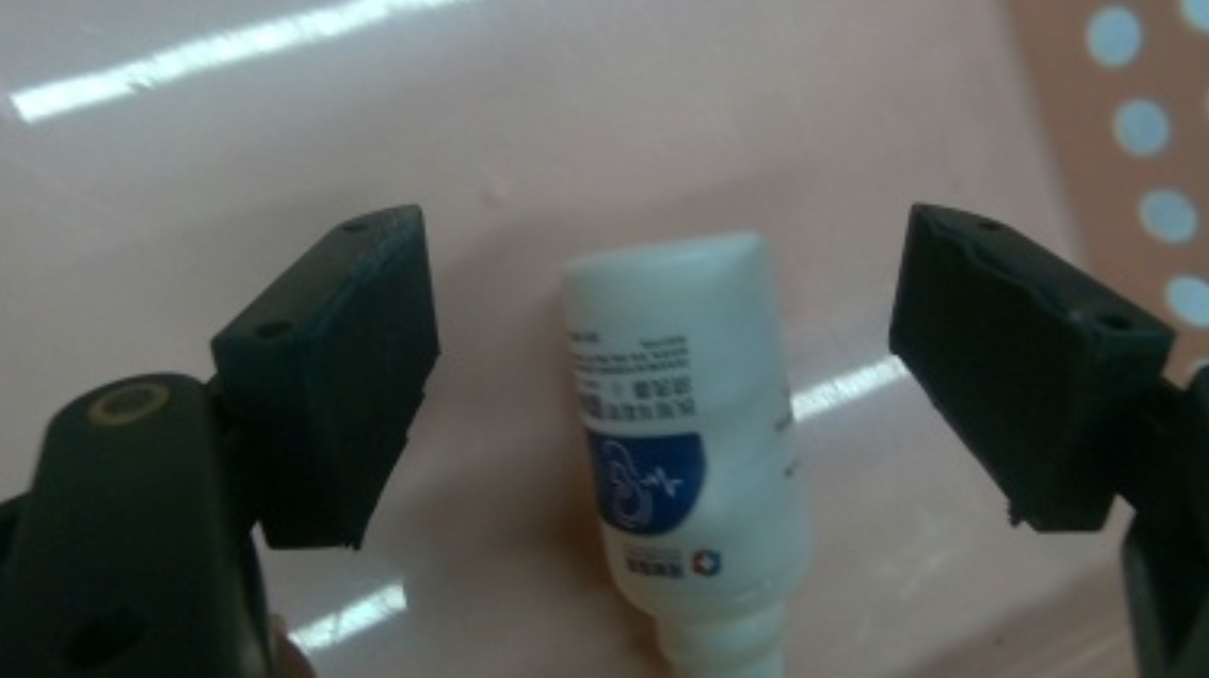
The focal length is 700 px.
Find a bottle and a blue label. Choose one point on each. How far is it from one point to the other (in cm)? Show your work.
Bottle: at (670, 305), depth ≈ 8.8 cm
Blue label: at (647, 468), depth ≈ 9.2 cm
Offset in the image plane ≈ 2.2 cm
Depth offset = 9.2 − 8.8 = 0.4 cm
Distance = √(offset in the image plane² + depth offset²) = √(2.2² + 0.4²) = 2.2 cm
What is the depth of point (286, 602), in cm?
11.2
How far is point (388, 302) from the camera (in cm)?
8.3
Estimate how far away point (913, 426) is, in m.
0.130
